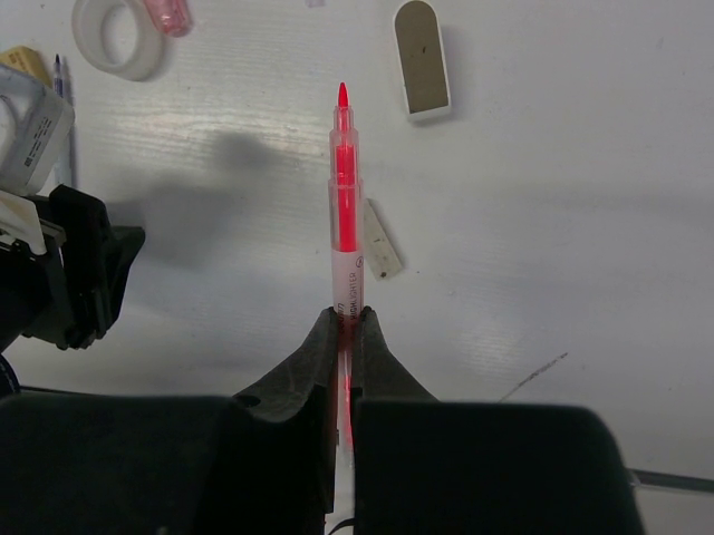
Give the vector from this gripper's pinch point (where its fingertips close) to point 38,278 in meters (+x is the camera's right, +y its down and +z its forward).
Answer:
(-0.146, -0.013, 0.051)

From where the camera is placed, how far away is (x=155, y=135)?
30.1 cm

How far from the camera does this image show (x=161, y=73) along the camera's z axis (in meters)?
0.293

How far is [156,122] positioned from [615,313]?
0.346 metres

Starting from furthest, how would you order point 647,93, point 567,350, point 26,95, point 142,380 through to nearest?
point 142,380 → point 567,350 → point 647,93 → point 26,95

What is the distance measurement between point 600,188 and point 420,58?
0.487 ft

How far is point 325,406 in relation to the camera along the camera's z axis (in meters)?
0.076

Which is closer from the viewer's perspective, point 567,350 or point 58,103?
point 58,103

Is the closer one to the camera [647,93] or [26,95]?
[26,95]

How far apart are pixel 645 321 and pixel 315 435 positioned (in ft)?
1.042

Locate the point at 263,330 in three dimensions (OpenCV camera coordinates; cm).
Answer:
(-7.6, 4.9, 32.4)

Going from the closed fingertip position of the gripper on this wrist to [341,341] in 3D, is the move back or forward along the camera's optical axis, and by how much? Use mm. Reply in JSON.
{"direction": "back", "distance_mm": 38}

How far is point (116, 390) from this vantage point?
34.3 centimetres

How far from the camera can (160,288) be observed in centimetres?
32.3

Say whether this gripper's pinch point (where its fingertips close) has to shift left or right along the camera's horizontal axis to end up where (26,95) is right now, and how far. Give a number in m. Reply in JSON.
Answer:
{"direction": "left", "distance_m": 0.116}

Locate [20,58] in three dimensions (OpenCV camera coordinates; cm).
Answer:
(-22.8, -13.6, 28.6)

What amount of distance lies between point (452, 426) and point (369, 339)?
81mm

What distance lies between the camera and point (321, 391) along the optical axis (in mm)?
80

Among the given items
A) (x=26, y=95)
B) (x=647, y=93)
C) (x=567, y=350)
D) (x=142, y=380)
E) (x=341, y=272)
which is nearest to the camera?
(x=341, y=272)

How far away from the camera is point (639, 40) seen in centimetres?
27.1

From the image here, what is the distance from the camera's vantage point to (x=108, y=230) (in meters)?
0.226

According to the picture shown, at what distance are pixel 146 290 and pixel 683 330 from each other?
388mm

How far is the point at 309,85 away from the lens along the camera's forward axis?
0.289 meters

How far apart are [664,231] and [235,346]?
1.026ft

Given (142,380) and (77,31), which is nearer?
(77,31)

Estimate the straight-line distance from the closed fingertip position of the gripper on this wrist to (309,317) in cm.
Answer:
17.6

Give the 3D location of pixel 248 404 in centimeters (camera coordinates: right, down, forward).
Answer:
(-1.9, 2.3, 7.0)
